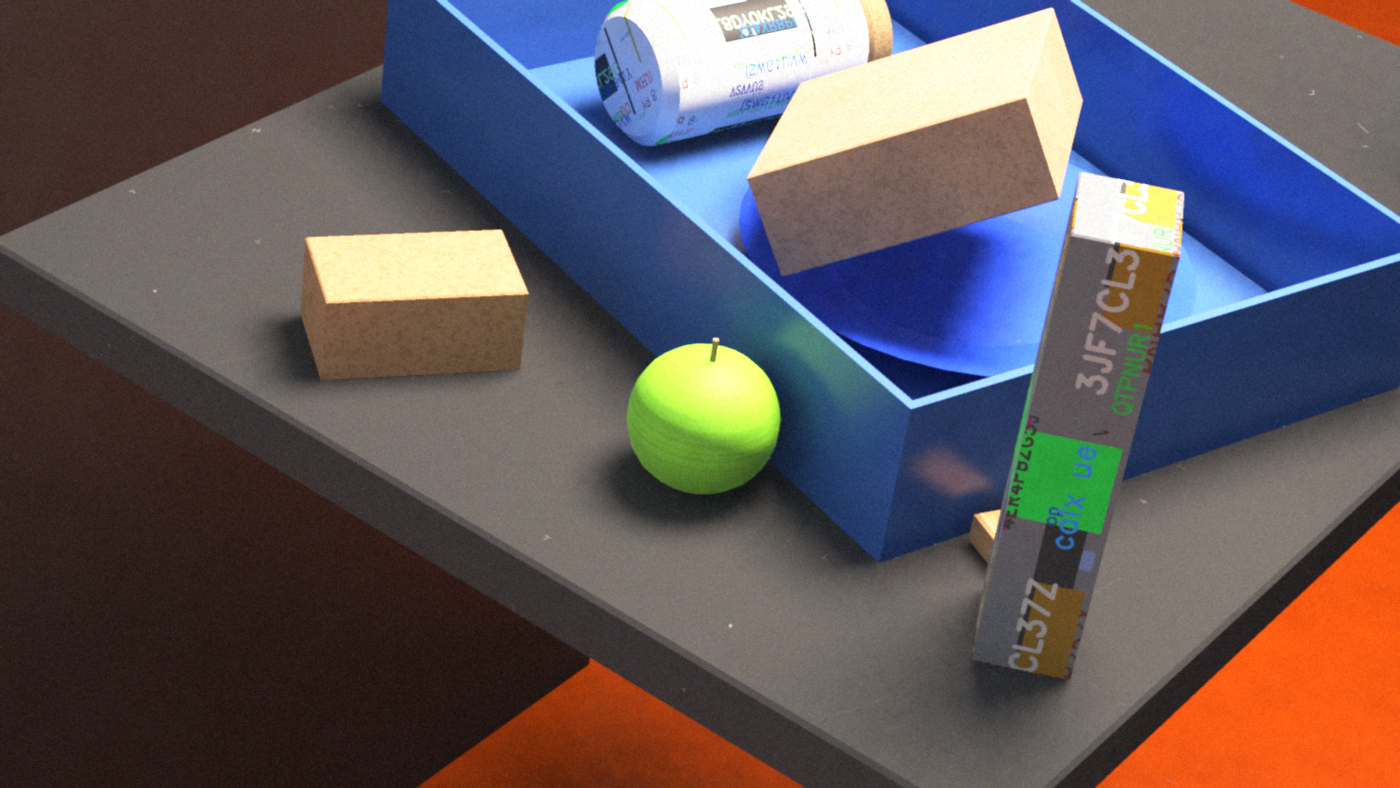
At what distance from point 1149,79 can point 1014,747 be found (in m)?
0.439

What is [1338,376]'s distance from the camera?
1290mm

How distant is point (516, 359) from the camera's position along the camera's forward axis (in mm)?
1241

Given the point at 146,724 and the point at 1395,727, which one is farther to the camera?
the point at 1395,727

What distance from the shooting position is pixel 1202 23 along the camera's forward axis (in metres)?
1.610

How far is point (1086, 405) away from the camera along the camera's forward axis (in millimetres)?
1051

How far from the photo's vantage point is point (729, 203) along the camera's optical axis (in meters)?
1.377

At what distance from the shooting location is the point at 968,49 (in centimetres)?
131.7

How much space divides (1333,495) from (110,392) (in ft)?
2.328

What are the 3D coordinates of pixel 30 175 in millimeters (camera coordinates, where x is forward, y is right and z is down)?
(1497, -342, -111)

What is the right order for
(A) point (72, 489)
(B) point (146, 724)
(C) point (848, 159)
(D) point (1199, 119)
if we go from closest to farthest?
1. (C) point (848, 159)
2. (D) point (1199, 119)
3. (A) point (72, 489)
4. (B) point (146, 724)

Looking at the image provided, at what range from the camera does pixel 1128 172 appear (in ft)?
4.704

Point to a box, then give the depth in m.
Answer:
(412, 304), 1.210 m

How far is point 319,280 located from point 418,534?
0.388ft

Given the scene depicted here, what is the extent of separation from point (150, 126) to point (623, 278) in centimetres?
39.3

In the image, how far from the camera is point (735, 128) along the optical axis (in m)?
1.438

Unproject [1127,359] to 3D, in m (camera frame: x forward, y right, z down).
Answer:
(1.038, 0.151, -0.012)

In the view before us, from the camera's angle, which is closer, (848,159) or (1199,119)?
(848,159)
